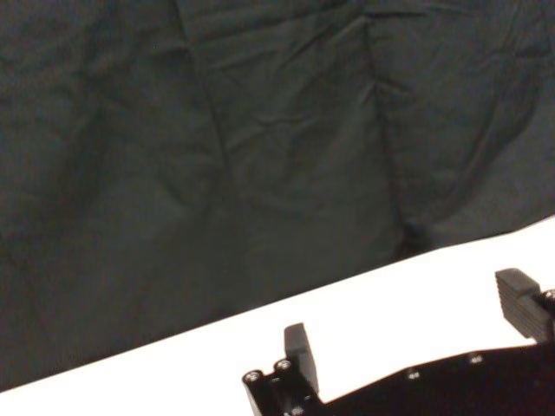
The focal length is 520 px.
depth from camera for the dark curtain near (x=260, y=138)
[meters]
0.483 m
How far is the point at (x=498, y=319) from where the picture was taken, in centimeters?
39.8 cm
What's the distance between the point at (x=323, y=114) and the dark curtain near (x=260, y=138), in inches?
2.6 in
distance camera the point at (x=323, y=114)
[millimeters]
500 mm
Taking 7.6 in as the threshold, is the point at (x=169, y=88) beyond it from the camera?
Yes
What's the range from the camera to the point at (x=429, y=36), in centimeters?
50.3 cm
